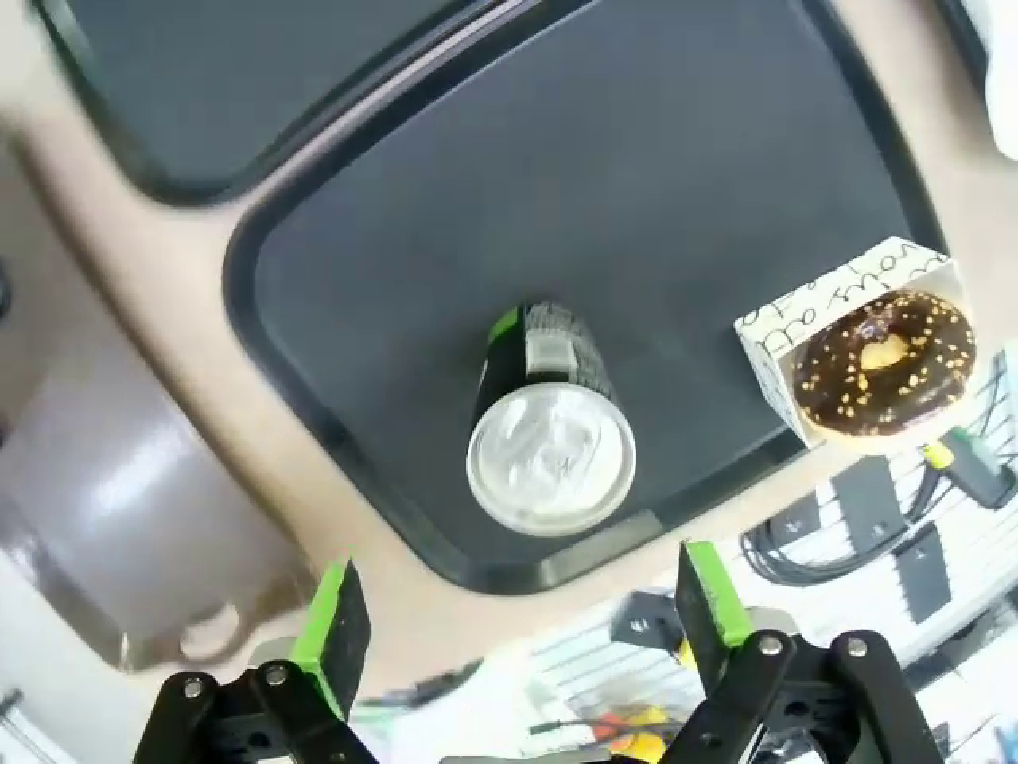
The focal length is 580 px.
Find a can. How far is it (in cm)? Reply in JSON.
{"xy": [552, 444], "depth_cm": 17.2}
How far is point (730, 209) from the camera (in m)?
0.252
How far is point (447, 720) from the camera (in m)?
0.544
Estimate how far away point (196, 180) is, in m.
0.249
